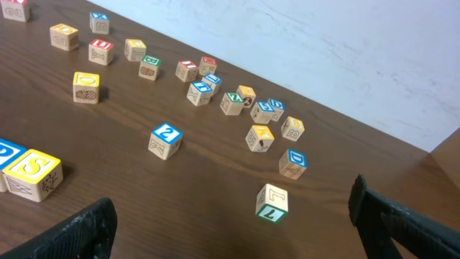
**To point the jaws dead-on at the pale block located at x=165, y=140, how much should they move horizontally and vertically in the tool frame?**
left 76 millimetres and down 60 millimetres

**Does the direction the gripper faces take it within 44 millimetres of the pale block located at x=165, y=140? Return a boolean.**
false

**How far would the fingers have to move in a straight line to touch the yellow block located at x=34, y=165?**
approx. 204 millimetres

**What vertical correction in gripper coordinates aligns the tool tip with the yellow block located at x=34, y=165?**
down 43 millimetres

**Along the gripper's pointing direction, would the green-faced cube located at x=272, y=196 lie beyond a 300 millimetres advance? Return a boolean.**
false

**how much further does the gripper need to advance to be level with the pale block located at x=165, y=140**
approx. 178 millimetres

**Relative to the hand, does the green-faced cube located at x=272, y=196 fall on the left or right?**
right

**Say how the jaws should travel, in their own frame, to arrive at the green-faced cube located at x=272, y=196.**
right 52 millimetres, down 119 millimetres and forward 148 millimetres

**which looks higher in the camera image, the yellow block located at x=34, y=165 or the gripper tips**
the yellow block located at x=34, y=165

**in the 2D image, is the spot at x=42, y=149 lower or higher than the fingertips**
higher

